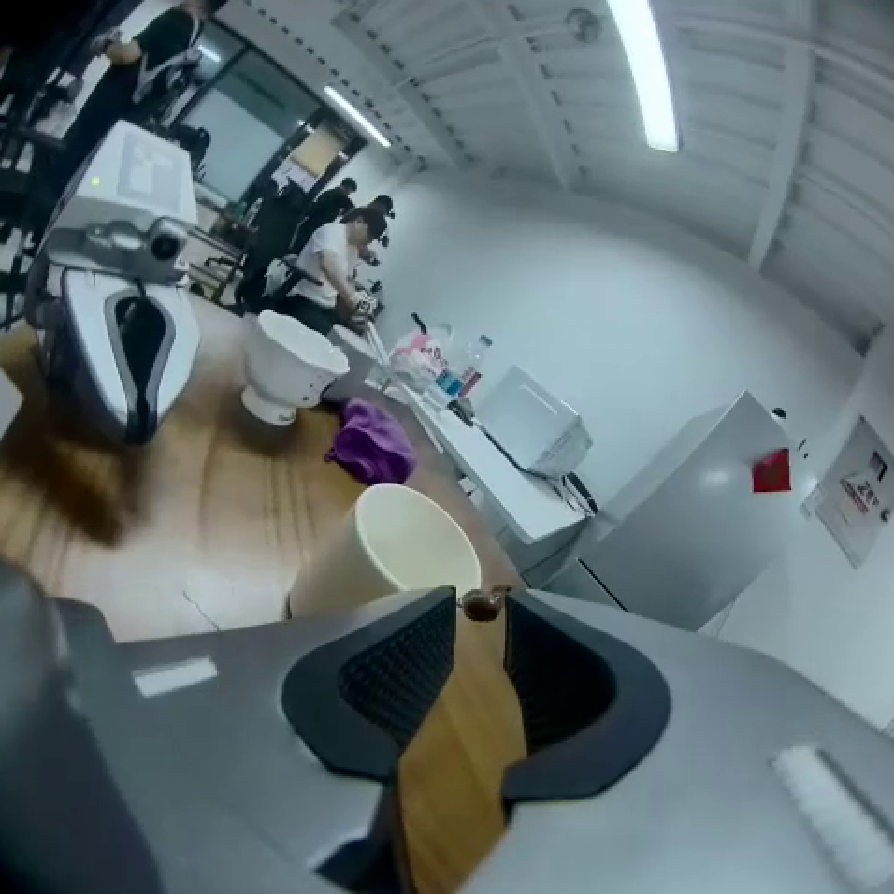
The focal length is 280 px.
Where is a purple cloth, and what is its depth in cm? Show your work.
Position in the image: (371, 446)
Opposite edges: (340, 429), (414, 466)
Size in pixels = sqrt((414 - 340)**2 + (466 - 429)**2) = 83 px
True size ~ 9.3 cm
Distance from the camera = focal length * true size / size in pixels = 280 * 9.3 / 83 = 31.4 cm
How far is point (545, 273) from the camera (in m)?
1.713
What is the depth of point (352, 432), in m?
0.295
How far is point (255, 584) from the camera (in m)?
0.134
